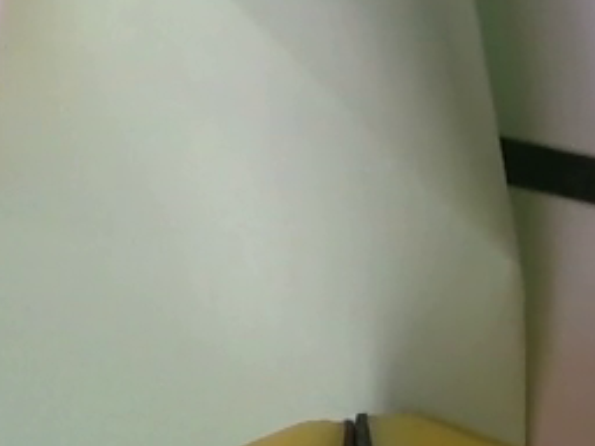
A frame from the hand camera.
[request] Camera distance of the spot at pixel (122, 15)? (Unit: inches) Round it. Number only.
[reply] 4
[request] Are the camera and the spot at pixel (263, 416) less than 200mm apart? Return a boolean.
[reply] True
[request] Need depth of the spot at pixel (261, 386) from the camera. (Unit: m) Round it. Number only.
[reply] 0.12
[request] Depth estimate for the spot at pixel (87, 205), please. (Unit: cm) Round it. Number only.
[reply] 14
